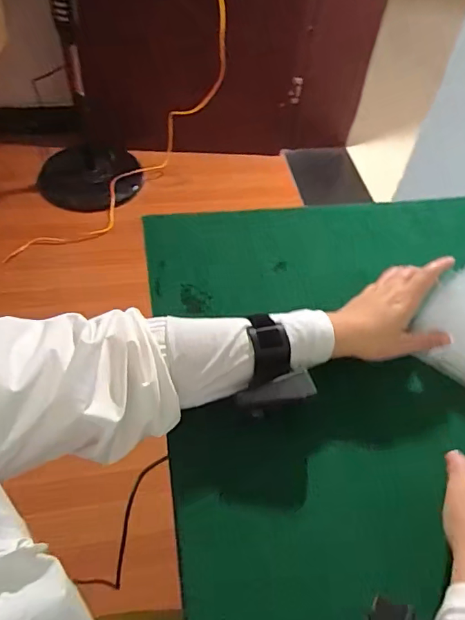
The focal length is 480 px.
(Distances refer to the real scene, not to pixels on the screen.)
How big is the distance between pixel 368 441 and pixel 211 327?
0.601ft

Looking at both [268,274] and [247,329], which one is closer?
[247,329]

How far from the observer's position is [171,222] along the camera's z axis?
0.613 metres

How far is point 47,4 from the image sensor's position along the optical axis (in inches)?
53.55

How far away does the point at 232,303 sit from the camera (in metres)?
0.540

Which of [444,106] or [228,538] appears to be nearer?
[228,538]

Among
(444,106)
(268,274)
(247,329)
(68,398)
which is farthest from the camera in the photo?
(444,106)

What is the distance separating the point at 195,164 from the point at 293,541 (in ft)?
5.172

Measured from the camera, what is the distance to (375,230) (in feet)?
2.006

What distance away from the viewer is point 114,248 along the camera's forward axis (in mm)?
1607

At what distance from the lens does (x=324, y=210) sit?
0.627 meters

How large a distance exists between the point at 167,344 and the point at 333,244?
0.276 m

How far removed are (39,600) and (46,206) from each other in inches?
59.49

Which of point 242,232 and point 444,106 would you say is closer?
point 242,232

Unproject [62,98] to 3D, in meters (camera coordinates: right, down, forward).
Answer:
(-0.590, -0.736, 1.702)

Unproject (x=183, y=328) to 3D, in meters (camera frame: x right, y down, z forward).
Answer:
(-0.044, 0.017, 0.443)

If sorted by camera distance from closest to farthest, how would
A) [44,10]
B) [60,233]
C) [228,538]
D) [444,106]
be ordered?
[228,538], [444,106], [44,10], [60,233]

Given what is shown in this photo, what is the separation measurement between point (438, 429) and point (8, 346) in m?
0.385

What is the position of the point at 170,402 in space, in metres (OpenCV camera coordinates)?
(-0.053, 0.079, 0.412)

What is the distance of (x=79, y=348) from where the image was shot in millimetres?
370

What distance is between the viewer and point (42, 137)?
71.86 inches

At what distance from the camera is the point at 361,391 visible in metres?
0.489

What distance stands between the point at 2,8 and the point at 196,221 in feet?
4.079
